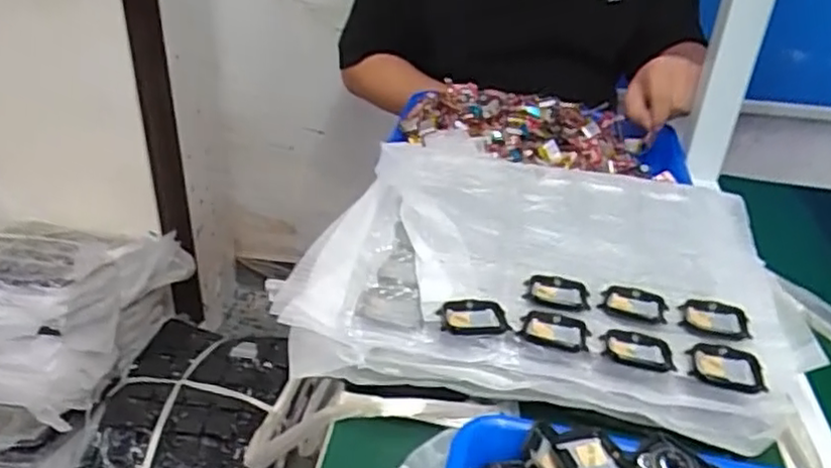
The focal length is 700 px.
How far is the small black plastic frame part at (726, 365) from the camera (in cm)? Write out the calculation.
Endpoints: (686, 353), (762, 370)
Actual span ≈ 5.2 cm
Span in pixels = √((762 - 686)² + (370 - 353)²) = 78 px
Depth = focal length · actual span / span in pixels = 700 · 5.2 / 78 = 46.7 cm
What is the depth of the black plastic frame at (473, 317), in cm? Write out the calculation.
Endpoints: (436, 313), (504, 313)
Actual span ≈ 4.8 cm
Span in pixels = 504 - 436 = 68 px
Depth = focal length · actual span / span in pixels = 700 · 4.8 / 68 = 49.4 cm
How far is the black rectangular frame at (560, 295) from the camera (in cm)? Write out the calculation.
Endpoints: (524, 284), (589, 294)
Actual span ≈ 4.9 cm
Span in pixels = √((589 - 524)² + (294 - 284)²) = 66 px
Depth = focal length · actual span / span in pixels = 700 · 4.9 / 66 = 52.0 cm
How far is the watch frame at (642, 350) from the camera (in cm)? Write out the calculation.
Endpoints: (600, 338), (671, 355)
Actual span ≈ 5.0 cm
Span in pixels = √((671 - 600)² + (355 - 338)²) = 73 px
Depth = focal length · actual span / span in pixels = 700 · 5.0 / 73 = 47.9 cm
